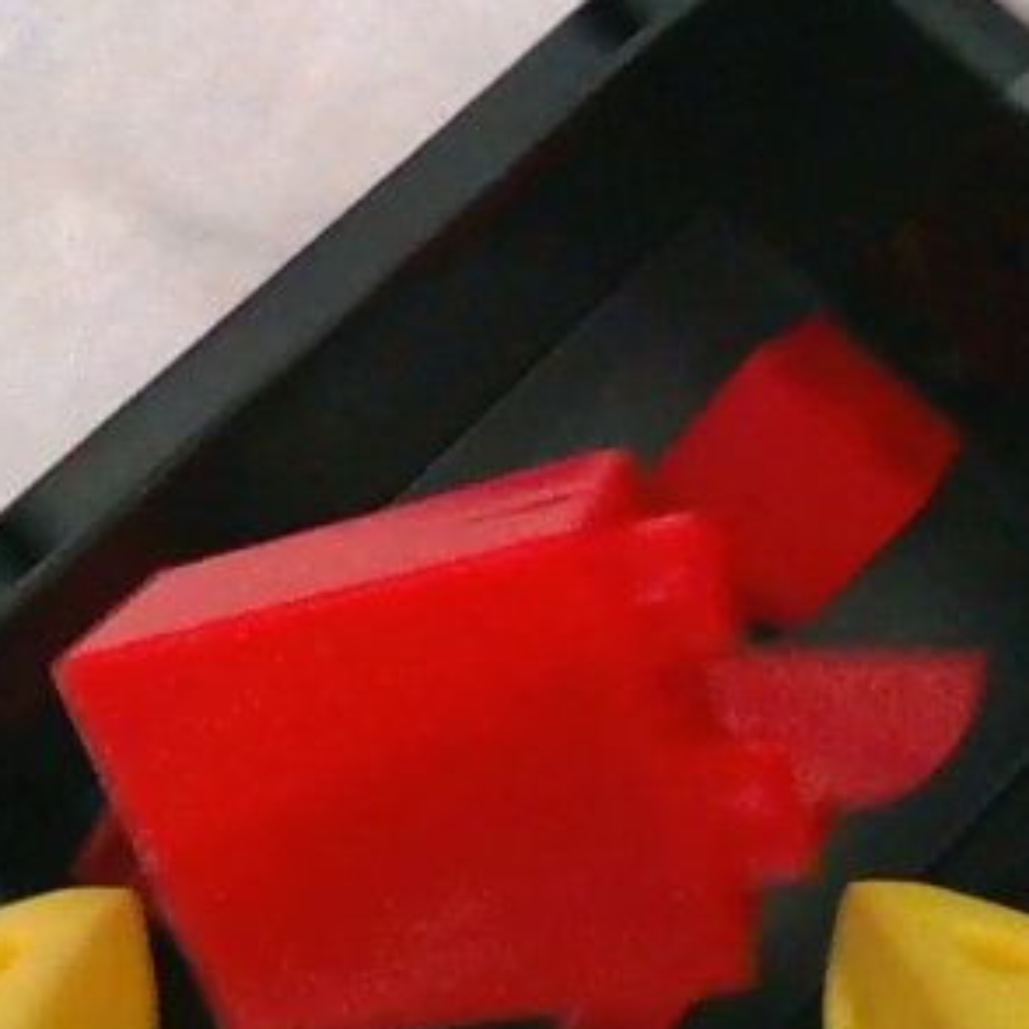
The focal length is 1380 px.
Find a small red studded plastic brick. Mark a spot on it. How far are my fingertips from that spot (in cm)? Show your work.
Where the fingertips would meet: pixel (488, 961), depth: about 9.3 cm
Small red studded plastic brick: pixel (813, 453), depth: about 20.1 cm
Ahead = object depth - fingertip depth = 20.1 - 9.3 = 10.8 cm
Right of the fingertips: about 4.9 cm
Down from the fingertips: about -3.3 cm
Distance = sqrt(ahead^2 + right^2 + down^2) = sqrt(10.8^2 + 4.9^2 + (-3.3)^2) = 12.3 cm
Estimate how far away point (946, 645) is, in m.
0.213
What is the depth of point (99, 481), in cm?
15.5
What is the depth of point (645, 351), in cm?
22.7
